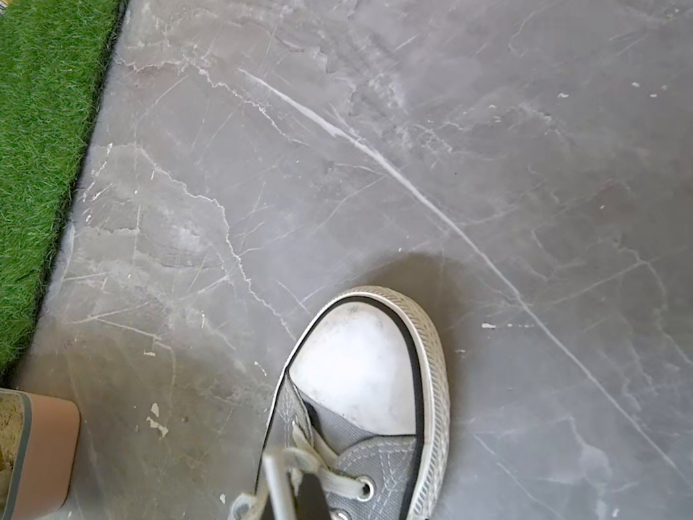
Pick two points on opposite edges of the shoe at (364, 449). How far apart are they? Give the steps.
True span: about 8.2 cm
Edges: (271, 415), (442, 479)
Apparent span = sqrt((442 - 271)^2 + (479 - 415)^2) = 183 px
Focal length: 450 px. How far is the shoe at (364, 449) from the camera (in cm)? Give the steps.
Distance from the camera = focal length * true span / apparent span = 450 * 8.2 / 183 = 20.2 cm
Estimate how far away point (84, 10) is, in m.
0.52
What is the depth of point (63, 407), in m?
0.36
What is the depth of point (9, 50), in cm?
61.1
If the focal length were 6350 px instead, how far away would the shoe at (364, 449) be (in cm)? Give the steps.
Distance from the camera = focal length * true span / apparent span = 6350 * 8.2 / 183 = 284.5 cm
